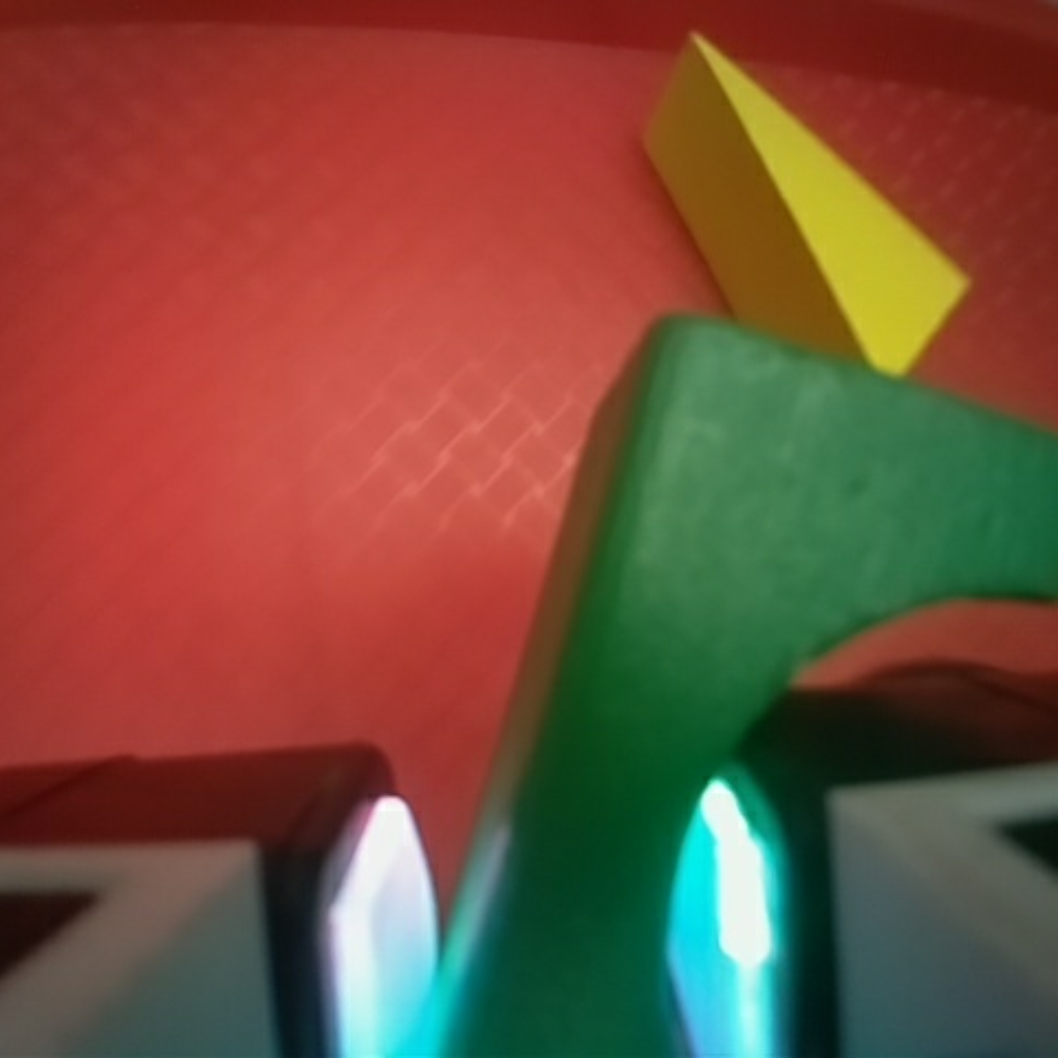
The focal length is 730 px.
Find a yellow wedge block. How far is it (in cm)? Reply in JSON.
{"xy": [816, 263], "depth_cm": 11.1}
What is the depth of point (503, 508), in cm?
14.0
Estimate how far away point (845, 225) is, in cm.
11.1
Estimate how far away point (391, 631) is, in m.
0.14
